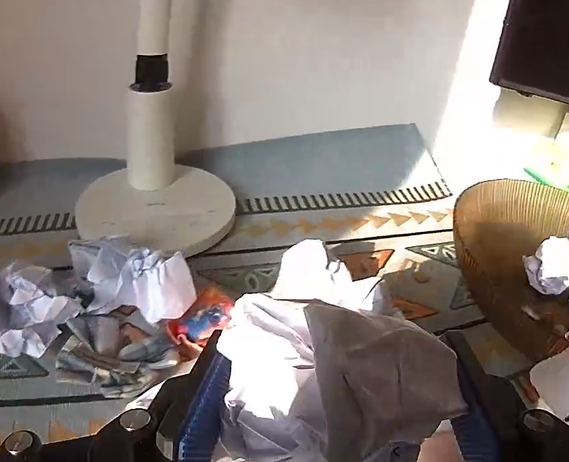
- When you look at this picture and think about how far things are from the camera, which would you say is nearer, the spot at pixel (x=220, y=81) or the spot at pixel (x=248, y=361)?
- The spot at pixel (x=248, y=361).
- Which is farther out, the spot at pixel (x=538, y=156) or the spot at pixel (x=376, y=3)?
- The spot at pixel (x=538, y=156).
- In this image, which is closer: the spot at pixel (x=201, y=147) or the spot at pixel (x=315, y=271)?
- The spot at pixel (x=315, y=271).
- Is the separation between the spot at pixel (x=567, y=87) and the camera under 1000 mm? Reply YES or NO.
- YES.
- Judging from the image, how far is the spot at pixel (x=315, y=271) from the spot at pixel (x=248, y=361)?
- Approximately 189 mm.
- How far apart, point to point, are the spot at pixel (x=567, y=87) and the spot at pixel (x=538, y=156)?
- Approximately 187 mm.
